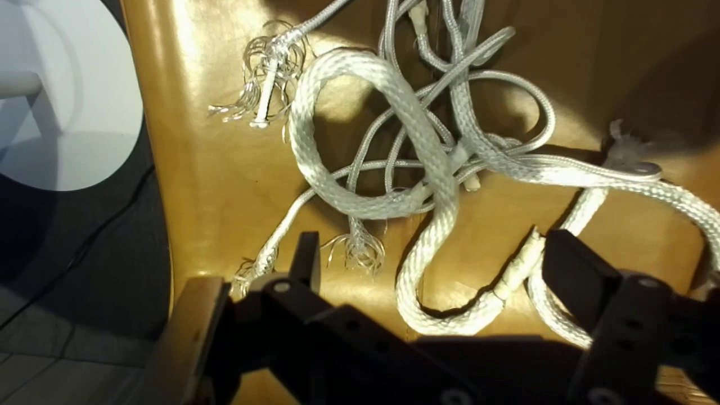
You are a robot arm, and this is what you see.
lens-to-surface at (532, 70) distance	28 centimetres
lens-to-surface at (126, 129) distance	108 centimetres
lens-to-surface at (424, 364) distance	8 centimetres
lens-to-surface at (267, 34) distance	29 centimetres
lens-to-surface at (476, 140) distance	28 centimetres
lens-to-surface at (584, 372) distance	7 centimetres
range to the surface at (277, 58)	29 centimetres
